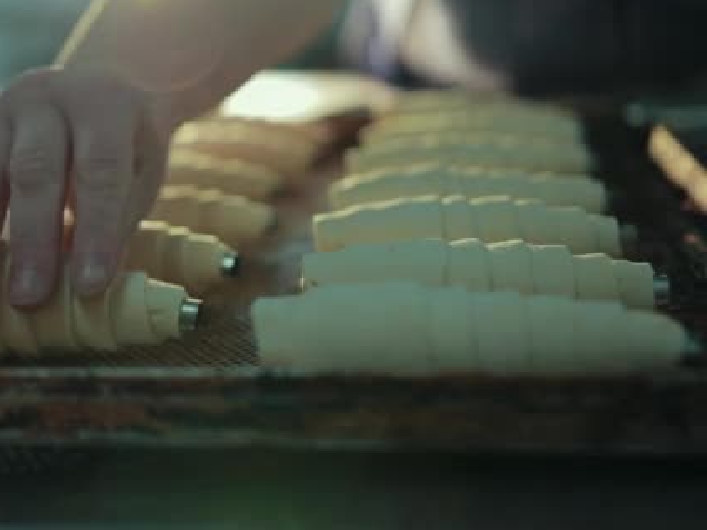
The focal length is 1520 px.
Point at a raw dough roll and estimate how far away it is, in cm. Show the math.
Pixel: (459, 332)
Edge pixels: (255, 326), (684, 339)
Size in the image = sqrt((684 - 255)^2 + (339 - 326)^2) = 429 px
Physical size ≈ 14.5 cm
Distance from the camera = focal length * physical size / size in the image = 1520 * 14.5 / 429 = 51.4 cm
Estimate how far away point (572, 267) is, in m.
0.565
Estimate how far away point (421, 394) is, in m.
0.486
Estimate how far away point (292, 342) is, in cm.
52.8
